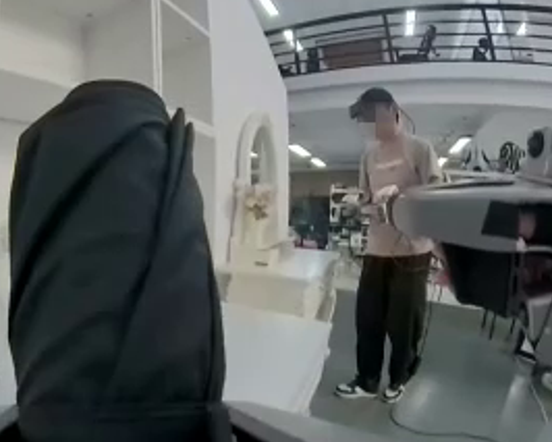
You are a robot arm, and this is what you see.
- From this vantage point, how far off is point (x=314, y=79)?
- The range from the camera to point (x=314, y=79) is 492.0 centimetres.
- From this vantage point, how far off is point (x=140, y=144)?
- The range from the camera to point (x=140, y=144) is 10.0 centimetres.
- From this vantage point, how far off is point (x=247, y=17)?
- The range from the camera to point (x=247, y=17) is 213.7 centimetres.
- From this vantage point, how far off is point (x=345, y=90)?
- The range from the camera to point (x=345, y=90) is 489.1 centimetres.
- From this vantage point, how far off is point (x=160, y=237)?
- The range from the camera to point (x=160, y=237) is 9.5 centimetres.
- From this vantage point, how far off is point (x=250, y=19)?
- The range from the camera to point (x=250, y=19) is 218.3 centimetres.
